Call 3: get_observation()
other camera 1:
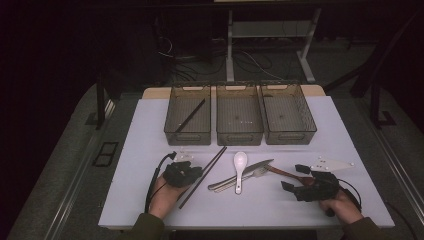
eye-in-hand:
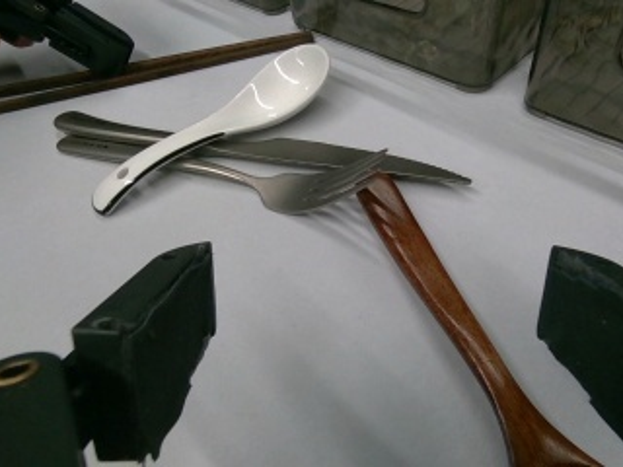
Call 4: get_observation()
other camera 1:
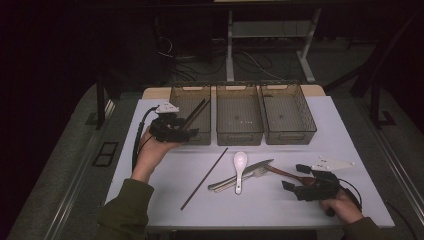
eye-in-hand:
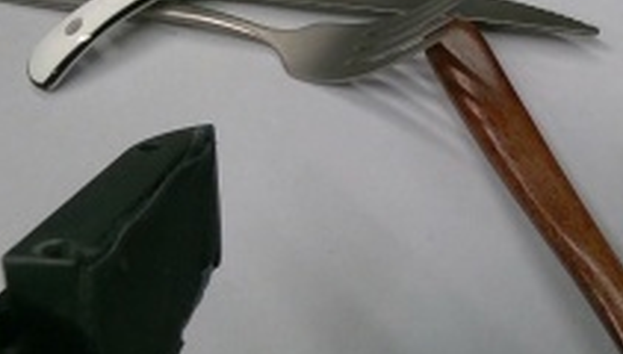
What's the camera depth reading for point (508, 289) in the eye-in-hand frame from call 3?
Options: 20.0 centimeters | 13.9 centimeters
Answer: 13.9 centimeters
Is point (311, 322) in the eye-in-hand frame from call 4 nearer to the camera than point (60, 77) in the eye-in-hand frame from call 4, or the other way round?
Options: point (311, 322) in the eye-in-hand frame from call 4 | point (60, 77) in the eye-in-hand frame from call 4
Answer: point (311, 322) in the eye-in-hand frame from call 4
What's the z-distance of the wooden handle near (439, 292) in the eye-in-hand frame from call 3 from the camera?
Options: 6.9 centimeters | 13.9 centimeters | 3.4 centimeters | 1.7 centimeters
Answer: 13.9 centimeters
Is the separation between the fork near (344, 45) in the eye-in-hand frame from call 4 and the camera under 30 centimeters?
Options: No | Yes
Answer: Yes
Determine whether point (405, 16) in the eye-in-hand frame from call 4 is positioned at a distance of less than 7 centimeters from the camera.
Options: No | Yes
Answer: No
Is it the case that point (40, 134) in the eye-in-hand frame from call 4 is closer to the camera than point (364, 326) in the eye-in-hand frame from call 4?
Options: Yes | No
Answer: No
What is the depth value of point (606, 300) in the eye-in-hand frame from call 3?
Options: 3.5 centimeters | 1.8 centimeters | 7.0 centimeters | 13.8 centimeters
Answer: 7.0 centimeters
